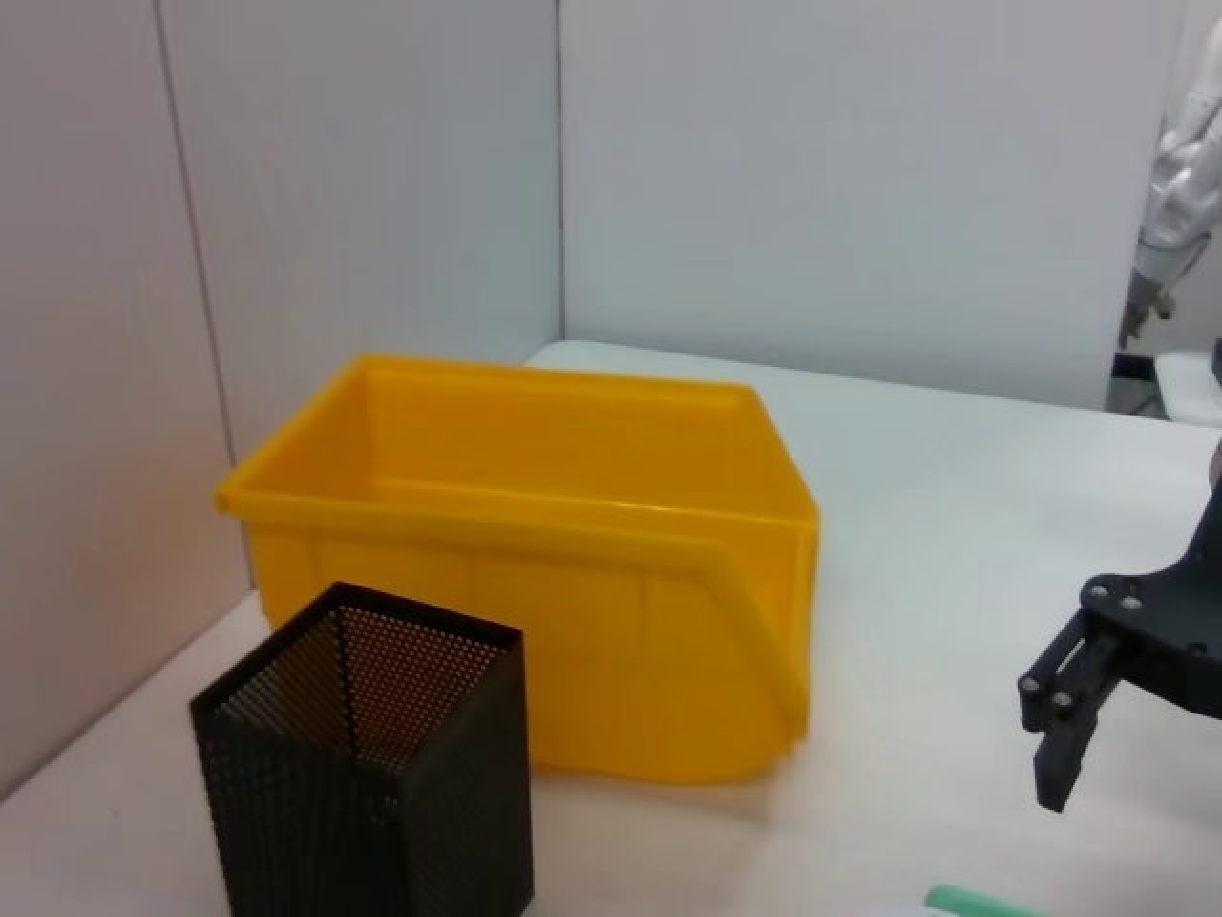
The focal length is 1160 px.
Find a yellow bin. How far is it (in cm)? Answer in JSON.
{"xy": [659, 568], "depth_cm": 40.1}
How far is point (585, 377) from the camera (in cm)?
52.0
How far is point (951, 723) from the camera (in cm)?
49.6
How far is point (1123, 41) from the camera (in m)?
0.729
